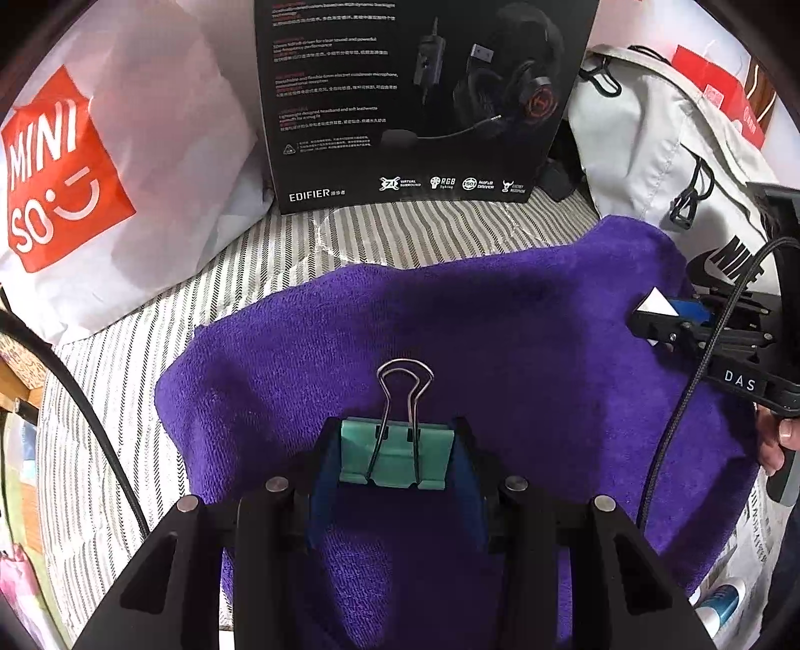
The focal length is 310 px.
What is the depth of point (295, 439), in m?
0.118
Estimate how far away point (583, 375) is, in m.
0.147
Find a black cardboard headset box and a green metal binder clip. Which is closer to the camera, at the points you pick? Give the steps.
Black cardboard headset box: pixel (401, 100), depth ≈ 14.0 cm
Green metal binder clip: pixel (390, 454), depth ≈ 10.8 cm
Depths: 10.8 < 14.0
Answer: green metal binder clip
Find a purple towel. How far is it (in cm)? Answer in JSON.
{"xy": [526, 341], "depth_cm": 15.3}
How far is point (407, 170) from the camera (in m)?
0.189
